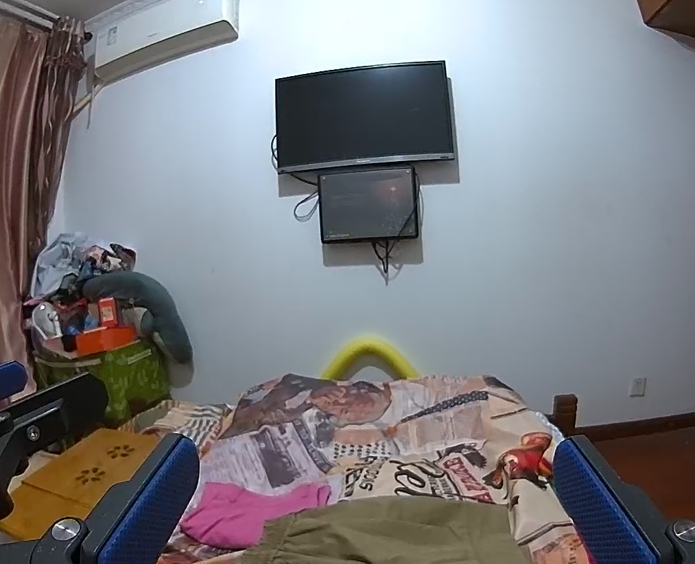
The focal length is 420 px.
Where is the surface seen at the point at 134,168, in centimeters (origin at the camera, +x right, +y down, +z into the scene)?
(-110.1, -60.8, 195.0)

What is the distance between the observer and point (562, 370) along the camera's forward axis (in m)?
1.67

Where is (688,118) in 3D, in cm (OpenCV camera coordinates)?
(162.6, -85.7, 145.5)

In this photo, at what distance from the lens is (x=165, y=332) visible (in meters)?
1.83

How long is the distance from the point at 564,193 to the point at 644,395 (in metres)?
1.04

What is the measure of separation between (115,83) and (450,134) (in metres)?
1.83

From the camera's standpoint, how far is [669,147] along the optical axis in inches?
58.74

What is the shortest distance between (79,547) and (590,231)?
1.91 m

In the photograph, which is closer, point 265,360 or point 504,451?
point 504,451

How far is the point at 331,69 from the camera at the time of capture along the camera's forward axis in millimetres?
1735

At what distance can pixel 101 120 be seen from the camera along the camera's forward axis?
1975mm

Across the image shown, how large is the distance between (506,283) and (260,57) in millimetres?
1528

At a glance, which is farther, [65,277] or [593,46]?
[65,277]

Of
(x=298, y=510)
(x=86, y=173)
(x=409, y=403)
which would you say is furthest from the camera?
(x=86, y=173)

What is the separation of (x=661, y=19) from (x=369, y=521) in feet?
7.75

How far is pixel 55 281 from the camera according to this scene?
1.80 metres

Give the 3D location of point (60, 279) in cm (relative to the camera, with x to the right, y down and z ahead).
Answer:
(-147.8, -4.8, 182.4)

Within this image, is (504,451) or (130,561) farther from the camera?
(504,451)

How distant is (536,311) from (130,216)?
2002 mm

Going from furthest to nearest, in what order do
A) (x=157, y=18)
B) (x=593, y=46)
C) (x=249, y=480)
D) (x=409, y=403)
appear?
1. (x=157, y=18)
2. (x=593, y=46)
3. (x=409, y=403)
4. (x=249, y=480)

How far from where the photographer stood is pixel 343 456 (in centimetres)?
85.9

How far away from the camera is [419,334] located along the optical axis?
176.7 cm

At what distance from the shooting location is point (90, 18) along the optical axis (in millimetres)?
1859
